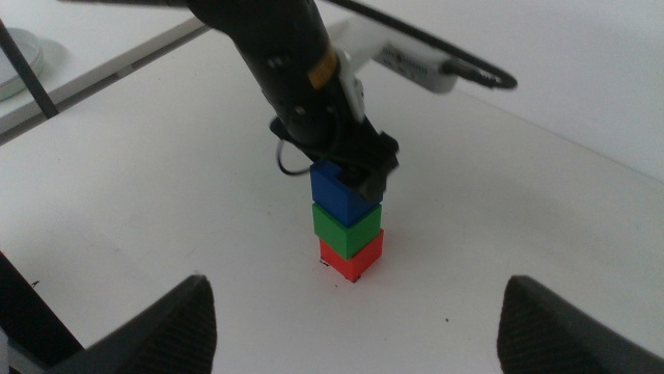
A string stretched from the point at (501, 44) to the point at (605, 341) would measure 61 cm.
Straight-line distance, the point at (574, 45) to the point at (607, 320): 31 cm.
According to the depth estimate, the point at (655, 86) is 52 cm from the camera.
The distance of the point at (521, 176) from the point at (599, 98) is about 13 cm.
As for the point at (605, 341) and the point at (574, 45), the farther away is the point at (574, 45).
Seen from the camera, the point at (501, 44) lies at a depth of 62 cm.
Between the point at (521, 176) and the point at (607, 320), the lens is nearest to the point at (607, 320).
